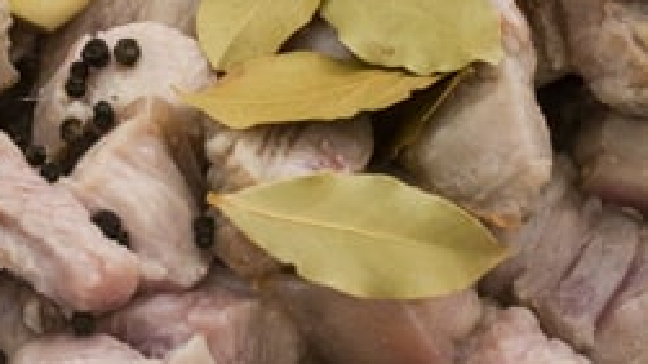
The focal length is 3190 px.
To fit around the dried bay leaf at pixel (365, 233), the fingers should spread 1 in.
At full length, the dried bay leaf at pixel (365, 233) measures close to 2 in.
